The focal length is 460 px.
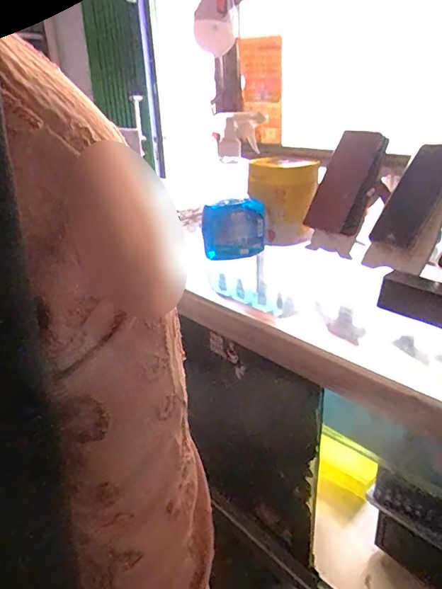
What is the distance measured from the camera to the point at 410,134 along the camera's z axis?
2.226ft

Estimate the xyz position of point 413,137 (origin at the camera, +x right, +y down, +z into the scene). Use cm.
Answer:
(28.5, -23.2, 68.2)

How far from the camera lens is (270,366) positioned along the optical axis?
52.7 centimetres

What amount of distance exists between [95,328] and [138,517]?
13.0 centimetres

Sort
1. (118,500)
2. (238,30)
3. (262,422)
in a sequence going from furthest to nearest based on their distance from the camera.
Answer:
1. (238,30)
2. (262,422)
3. (118,500)

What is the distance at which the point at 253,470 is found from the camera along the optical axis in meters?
0.618

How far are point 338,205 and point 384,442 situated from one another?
373 millimetres

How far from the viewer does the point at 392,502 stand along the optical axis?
593 mm

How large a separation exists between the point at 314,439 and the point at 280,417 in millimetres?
51

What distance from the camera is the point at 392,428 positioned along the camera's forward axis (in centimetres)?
48.5

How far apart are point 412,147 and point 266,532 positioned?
1.953 feet

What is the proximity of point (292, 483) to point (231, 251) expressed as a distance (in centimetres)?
34.1

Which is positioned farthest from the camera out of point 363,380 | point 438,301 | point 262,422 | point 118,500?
point 262,422

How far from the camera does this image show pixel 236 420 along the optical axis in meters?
0.616

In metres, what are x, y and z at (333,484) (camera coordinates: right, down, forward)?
(0.186, 0.314, 0.759)

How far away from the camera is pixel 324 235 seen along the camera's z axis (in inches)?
28.73

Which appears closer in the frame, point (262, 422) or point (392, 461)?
point (392, 461)

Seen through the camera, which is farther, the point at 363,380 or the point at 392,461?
the point at 392,461

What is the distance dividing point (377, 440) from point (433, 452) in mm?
63

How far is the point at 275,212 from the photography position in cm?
75.2

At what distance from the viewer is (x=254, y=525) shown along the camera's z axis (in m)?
0.644

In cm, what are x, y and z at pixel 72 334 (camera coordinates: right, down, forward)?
(-6.2, 1.7, 19.1)
